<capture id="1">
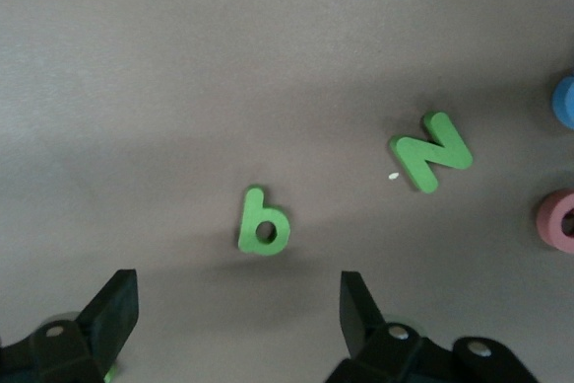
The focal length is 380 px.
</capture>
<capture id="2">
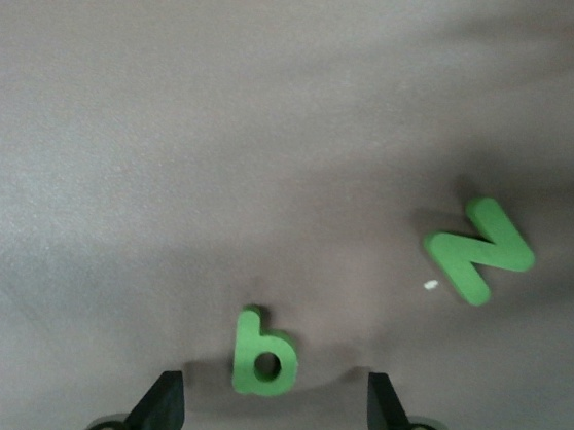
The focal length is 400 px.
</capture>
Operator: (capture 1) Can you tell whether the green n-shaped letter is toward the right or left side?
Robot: right
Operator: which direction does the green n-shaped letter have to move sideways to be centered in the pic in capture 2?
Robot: left
